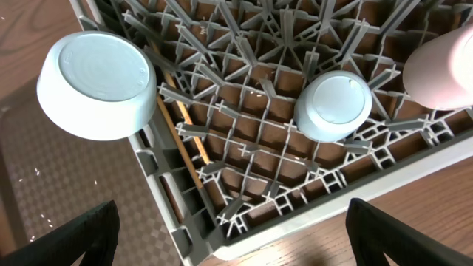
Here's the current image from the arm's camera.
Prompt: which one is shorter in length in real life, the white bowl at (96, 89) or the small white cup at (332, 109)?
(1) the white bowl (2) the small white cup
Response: (2) the small white cup

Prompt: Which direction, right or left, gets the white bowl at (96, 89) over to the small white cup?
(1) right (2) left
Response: (1) right

